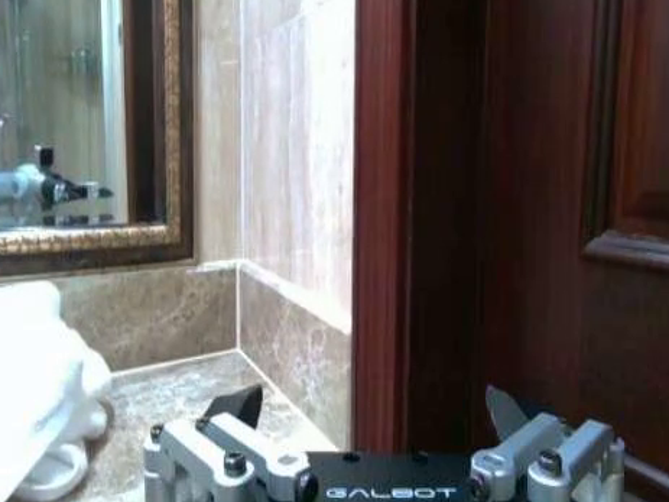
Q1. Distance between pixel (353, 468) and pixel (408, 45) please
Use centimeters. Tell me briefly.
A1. In the real scene, pixel (353, 468) and pixel (408, 45) are separated by 37 cm, point to point.

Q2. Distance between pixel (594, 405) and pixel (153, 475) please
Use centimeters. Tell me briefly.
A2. In the real scene, pixel (594, 405) and pixel (153, 475) are separated by 38 cm, point to point.

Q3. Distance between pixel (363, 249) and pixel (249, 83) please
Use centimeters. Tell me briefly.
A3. In the real scene, pixel (363, 249) and pixel (249, 83) are separated by 41 cm, point to point.

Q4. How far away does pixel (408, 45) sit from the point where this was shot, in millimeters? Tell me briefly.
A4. From where the picture was taken, pixel (408, 45) is about 443 mm away.

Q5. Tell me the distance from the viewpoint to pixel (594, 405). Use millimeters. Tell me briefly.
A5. Relative to the camera, pixel (594, 405) sits at a depth of 399 mm.

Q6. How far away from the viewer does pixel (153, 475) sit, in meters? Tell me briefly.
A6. The range from the camera to pixel (153, 475) is 0.15 m.

